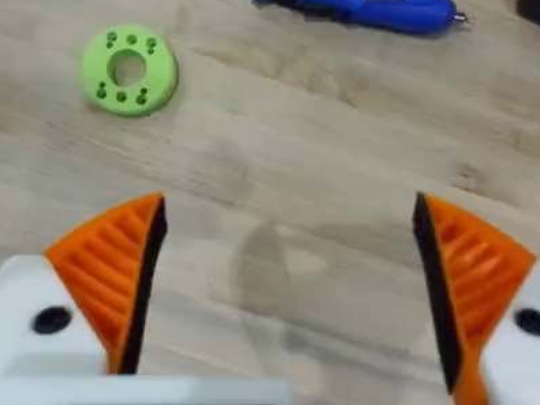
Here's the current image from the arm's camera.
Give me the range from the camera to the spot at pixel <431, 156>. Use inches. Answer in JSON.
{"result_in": 20.0}
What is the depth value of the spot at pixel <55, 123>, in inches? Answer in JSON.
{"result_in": 19.7}
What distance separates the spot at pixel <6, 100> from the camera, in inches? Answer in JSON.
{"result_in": 19.7}
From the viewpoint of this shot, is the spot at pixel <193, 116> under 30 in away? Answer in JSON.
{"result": true}
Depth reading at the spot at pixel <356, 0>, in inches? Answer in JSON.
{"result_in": 18.6}
